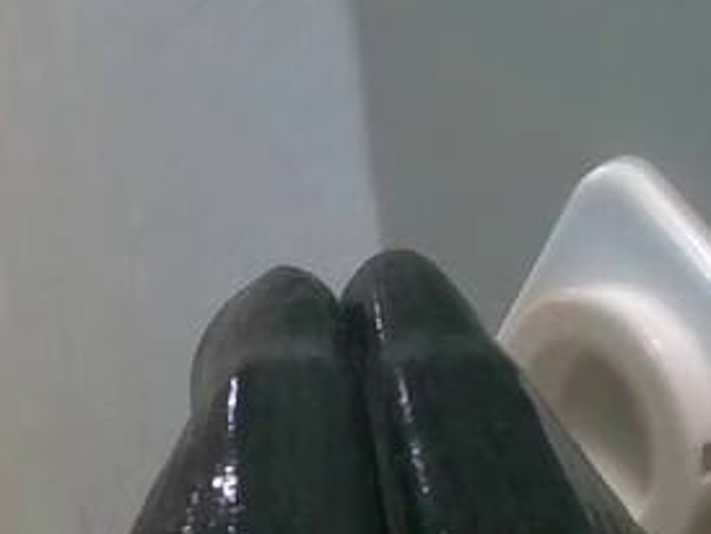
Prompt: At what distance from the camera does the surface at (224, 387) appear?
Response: Roughly 7.1 cm.

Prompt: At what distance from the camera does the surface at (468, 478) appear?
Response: Roughly 6.5 cm.

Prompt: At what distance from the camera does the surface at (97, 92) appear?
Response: Roughly 32.0 cm.

